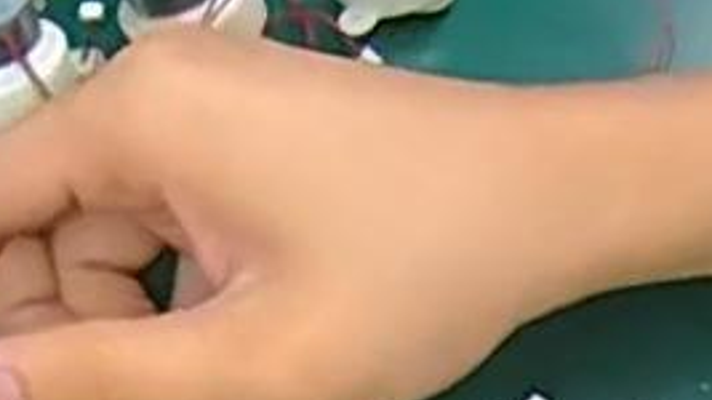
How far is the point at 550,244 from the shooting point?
0.924ft

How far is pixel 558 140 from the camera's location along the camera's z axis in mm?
278

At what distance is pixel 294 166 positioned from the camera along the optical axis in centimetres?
27.3

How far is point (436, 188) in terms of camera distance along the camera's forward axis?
10.81 inches

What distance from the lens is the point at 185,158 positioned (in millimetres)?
272

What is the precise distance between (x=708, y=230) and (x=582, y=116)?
0.033 metres

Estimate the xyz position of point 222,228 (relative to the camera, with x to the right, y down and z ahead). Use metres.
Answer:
(-0.024, 0.005, 0.276)

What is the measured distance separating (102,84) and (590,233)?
92 mm

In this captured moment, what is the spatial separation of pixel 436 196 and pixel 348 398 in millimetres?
40

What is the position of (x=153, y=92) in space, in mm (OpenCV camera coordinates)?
(-35, -19, 274)

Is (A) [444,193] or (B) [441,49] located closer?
(A) [444,193]

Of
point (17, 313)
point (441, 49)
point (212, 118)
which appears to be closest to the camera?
point (212, 118)

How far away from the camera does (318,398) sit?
0.275m

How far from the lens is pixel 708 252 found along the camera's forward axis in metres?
0.292

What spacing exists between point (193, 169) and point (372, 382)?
0.050 metres

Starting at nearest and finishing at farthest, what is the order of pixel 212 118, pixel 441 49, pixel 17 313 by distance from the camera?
pixel 212 118, pixel 17 313, pixel 441 49

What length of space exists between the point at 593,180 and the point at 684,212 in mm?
20

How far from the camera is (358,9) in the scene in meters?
0.367

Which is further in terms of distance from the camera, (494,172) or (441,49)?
(441,49)

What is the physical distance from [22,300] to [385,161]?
3.17 inches

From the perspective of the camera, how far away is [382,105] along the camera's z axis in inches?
11.03

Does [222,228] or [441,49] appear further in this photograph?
[441,49]

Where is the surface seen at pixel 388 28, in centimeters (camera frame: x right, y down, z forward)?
(0.8, -4.1, 36.9)
